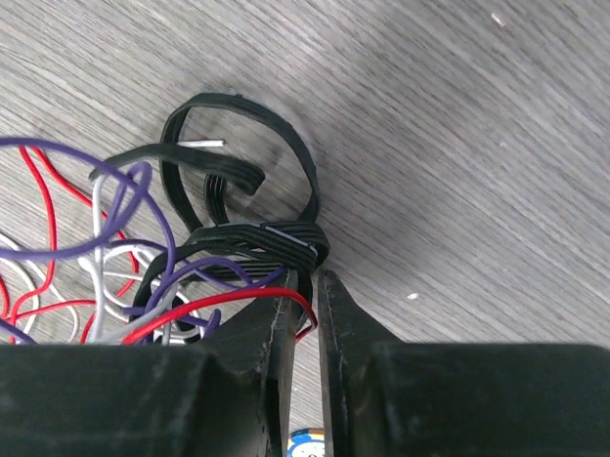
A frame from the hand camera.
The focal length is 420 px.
Is it the surface at <457, 288> or the surface at <535, 119> that's farther from the camera? Reply in plain English.
=> I'd go with the surface at <457, 288>.
Tell me the distance from the viewpoint to the surface at <22, 230>. Reply in plain English.
=> It's about 0.171 m away.
How far away does the surface at <4, 73> sit from the point where this was shot? Reply in plain English.
=> 0.139 m from the camera.
Work out how far the surface at <606, 399> is from the camera's viewpoint. Reply in plain English.
=> Its depth is about 0.031 m.
What's the depth to the surface at <412, 211>? Reply in plain English.
=> Approximately 0.136 m.
